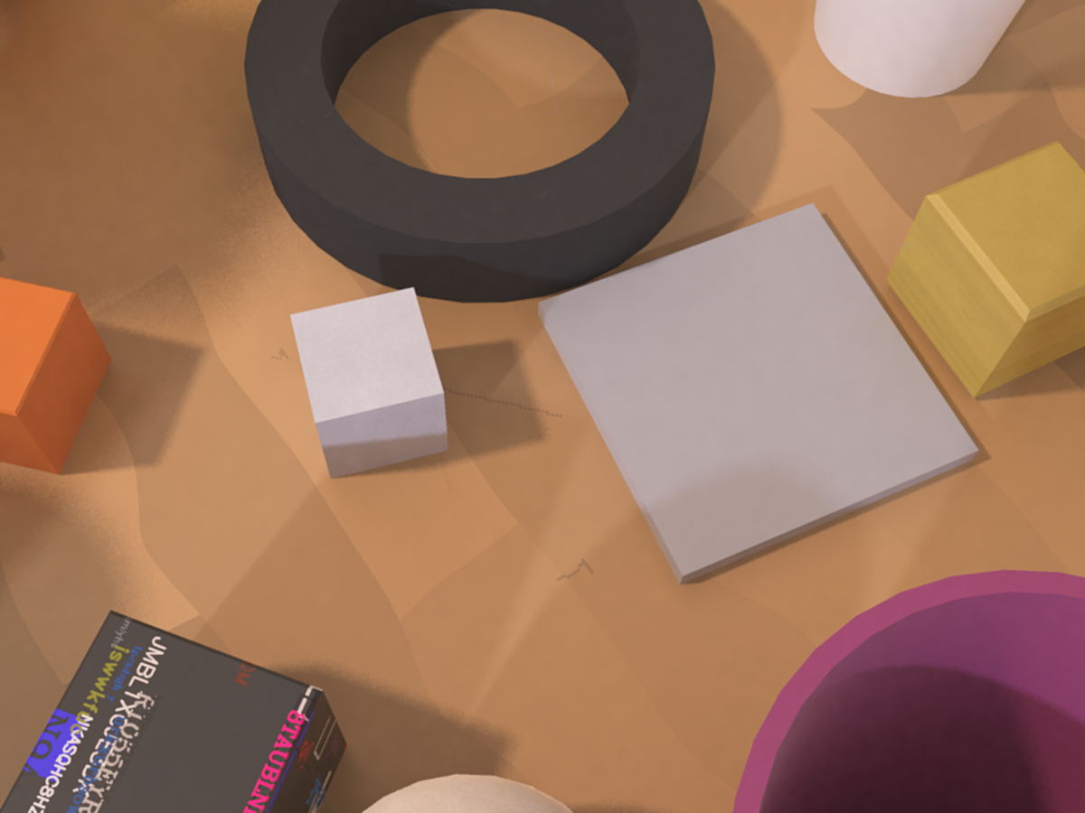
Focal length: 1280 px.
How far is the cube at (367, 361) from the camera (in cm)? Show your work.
True size: about 3.6 cm
Endpoints: (353, 301), (392, 463)
Apparent size = sqrt((392 - 353)^2 + (463 - 301)^2) = 167 px
Depth = focal length * true size / apparent size = 1280 * 3.6 / 167 = 27.6 cm
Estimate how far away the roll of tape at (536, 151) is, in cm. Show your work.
True size: about 10.1 cm
Endpoints: (261, 151), (700, 151)
Apparent size = 700 - 261 = 439 px
Depth = focal length * true size / apparent size = 1280 * 10.1 / 439 = 29.4 cm
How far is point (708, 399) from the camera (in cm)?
28.3
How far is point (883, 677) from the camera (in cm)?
17.8
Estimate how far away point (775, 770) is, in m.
0.164
